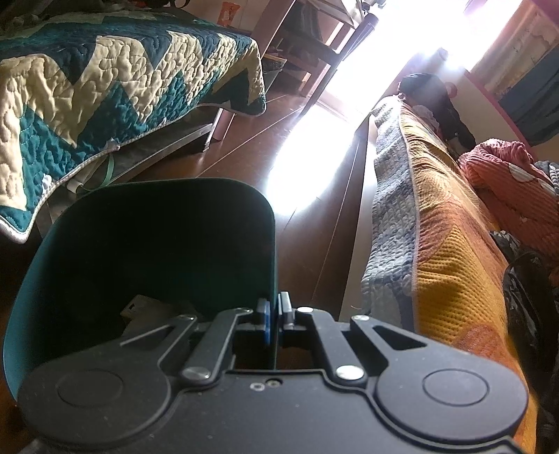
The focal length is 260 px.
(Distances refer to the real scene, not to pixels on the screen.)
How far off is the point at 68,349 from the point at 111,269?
10.1cm

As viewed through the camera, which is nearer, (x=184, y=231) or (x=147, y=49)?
(x=184, y=231)

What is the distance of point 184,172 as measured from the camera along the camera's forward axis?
663 millimetres

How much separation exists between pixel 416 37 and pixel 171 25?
5.196 ft

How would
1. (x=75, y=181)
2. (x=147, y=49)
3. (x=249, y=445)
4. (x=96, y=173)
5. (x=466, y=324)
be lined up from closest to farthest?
(x=249, y=445) → (x=466, y=324) → (x=147, y=49) → (x=75, y=181) → (x=96, y=173)

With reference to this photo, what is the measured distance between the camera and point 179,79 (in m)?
0.367

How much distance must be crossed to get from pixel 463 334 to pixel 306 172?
850 millimetres

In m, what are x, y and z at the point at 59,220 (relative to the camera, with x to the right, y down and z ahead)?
(-0.186, -0.014, 0.170)

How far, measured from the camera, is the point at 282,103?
4.297 feet

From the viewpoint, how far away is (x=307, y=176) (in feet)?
3.067

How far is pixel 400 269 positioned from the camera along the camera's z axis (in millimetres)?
283

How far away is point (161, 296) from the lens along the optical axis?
0.900ft

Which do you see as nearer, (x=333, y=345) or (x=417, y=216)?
(x=333, y=345)

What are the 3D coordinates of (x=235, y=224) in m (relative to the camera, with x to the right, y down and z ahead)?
(-0.030, -0.010, 0.203)

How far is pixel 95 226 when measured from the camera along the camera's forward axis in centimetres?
20.6

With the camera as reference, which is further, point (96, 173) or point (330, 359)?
point (96, 173)

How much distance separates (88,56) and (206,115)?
50.6 centimetres

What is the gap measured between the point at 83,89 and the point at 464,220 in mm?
506

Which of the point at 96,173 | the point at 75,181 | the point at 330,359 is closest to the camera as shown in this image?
the point at 330,359

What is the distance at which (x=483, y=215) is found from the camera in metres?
0.415

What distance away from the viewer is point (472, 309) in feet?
0.585

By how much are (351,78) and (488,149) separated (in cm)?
121.7

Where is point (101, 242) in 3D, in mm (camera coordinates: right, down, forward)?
(-170, 5, 218)
